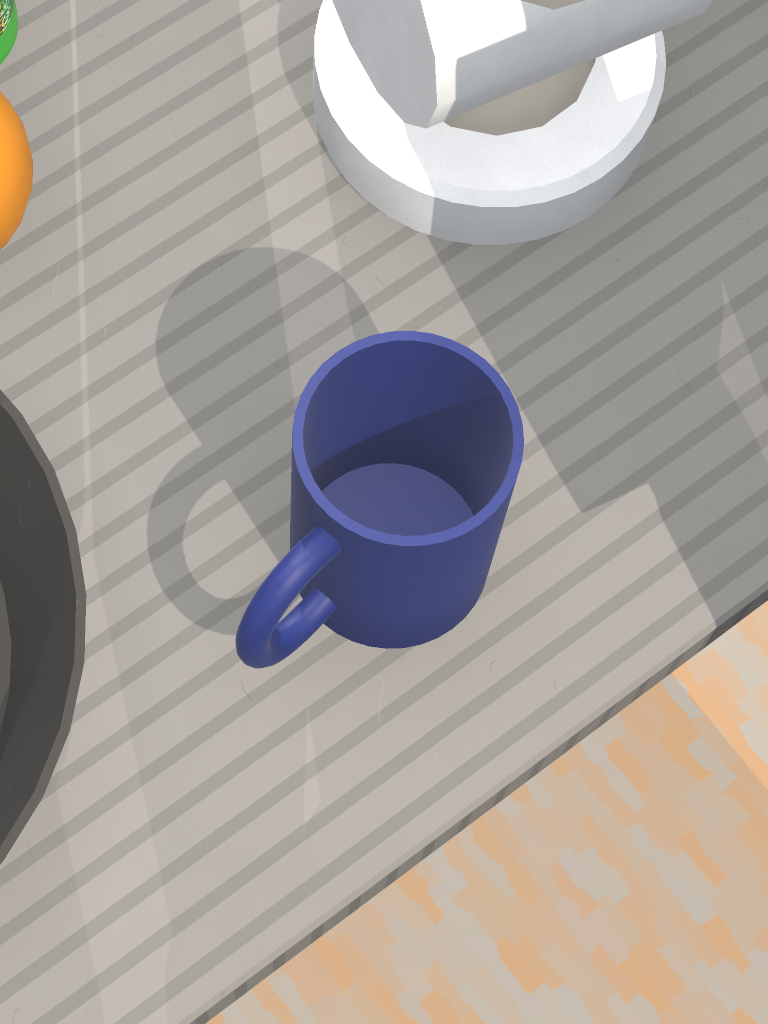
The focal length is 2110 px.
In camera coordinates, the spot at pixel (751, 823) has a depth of 137.4 centimetres.
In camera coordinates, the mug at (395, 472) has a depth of 69.1 centimetres.
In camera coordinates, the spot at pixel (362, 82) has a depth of 70.5 centimetres.
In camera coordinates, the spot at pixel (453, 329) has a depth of 71.4 centimetres.
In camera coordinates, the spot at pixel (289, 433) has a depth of 69.8 centimetres.
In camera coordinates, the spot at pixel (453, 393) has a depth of 62.7 centimetres.
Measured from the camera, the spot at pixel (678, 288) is 72.3 centimetres away.
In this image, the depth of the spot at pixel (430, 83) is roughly 62.6 centimetres.
